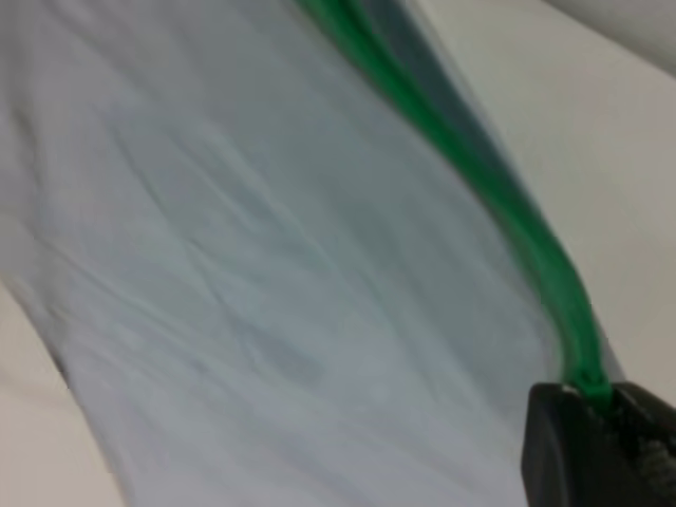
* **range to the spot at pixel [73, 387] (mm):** 293
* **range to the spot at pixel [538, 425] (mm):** 115
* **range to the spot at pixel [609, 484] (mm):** 92
